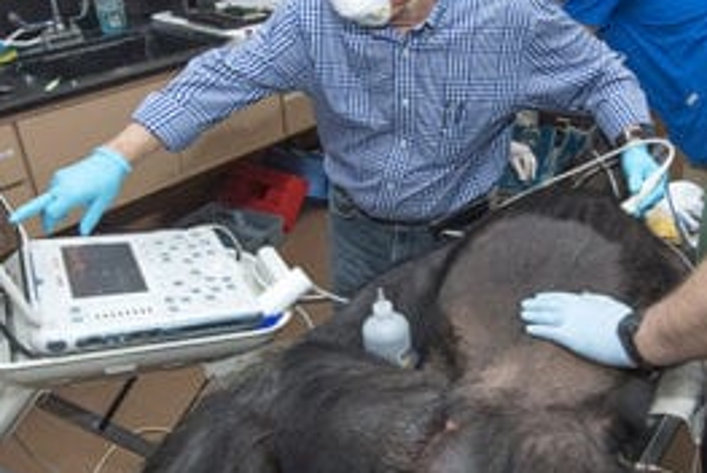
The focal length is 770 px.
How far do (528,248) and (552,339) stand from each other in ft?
0.68

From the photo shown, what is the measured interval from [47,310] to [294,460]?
16.8 inches

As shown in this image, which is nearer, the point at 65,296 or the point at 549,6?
the point at 65,296

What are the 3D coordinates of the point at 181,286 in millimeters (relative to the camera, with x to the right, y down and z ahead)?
(-264, 81, 1295)

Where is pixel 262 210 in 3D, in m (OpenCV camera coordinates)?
(-0.38, -0.11, 3.60)

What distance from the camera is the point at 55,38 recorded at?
3.18 meters

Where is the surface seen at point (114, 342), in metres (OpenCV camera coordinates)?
(-0.33, 0.15, 1.19)

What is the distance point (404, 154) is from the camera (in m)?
1.69

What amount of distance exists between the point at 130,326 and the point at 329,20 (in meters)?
0.77

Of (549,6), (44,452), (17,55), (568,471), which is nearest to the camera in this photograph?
(568,471)

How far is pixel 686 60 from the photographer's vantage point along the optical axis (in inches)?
98.1

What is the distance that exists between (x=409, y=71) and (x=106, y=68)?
198 centimetres

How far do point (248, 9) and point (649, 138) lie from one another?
2309mm

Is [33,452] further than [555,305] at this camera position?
Yes

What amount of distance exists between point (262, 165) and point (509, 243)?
2.59 metres

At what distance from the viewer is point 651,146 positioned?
1.67 meters

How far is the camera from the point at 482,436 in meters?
1.15

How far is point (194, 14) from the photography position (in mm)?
3513

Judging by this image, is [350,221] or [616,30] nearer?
[350,221]

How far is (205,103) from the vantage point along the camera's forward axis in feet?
5.49

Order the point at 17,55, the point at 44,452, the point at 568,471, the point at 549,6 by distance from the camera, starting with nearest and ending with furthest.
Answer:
the point at 568,471
the point at 549,6
the point at 44,452
the point at 17,55

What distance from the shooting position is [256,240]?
2.85 metres

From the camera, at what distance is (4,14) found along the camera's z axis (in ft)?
10.5
